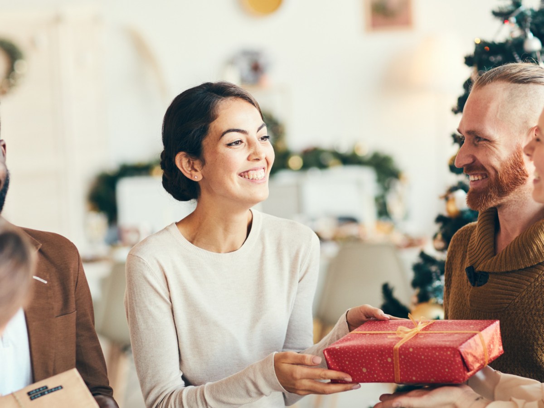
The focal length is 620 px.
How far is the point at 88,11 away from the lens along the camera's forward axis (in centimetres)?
677

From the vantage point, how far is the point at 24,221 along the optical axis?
6.80 meters

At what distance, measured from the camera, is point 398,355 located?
1.26 metres

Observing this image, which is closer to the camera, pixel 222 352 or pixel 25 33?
pixel 222 352

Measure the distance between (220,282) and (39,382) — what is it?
618mm

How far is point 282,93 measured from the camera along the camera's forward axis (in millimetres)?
7066

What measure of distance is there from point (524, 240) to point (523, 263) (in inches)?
2.2

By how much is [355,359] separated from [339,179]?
5022 millimetres

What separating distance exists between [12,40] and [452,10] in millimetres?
4832

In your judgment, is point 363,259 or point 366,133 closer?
point 363,259

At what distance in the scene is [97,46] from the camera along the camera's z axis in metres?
6.86

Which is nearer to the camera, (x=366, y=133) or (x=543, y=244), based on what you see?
(x=543, y=244)

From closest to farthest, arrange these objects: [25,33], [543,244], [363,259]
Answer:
1. [543,244]
2. [363,259]
3. [25,33]

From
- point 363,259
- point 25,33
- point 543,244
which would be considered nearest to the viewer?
point 543,244

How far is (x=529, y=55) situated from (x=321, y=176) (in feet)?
13.7

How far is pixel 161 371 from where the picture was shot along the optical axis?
1.60 meters

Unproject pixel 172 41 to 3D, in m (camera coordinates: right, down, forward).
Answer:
(-1.15, -1.87, 7.09)

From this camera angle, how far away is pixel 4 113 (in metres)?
6.58

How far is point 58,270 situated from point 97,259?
2.97 metres

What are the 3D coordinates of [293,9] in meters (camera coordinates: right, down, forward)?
(0.25, -2.21, 7.01)

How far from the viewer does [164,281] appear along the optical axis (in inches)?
64.8

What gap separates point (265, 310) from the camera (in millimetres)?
1711

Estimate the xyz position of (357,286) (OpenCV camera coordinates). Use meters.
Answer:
(0.52, 0.50, 3.72)
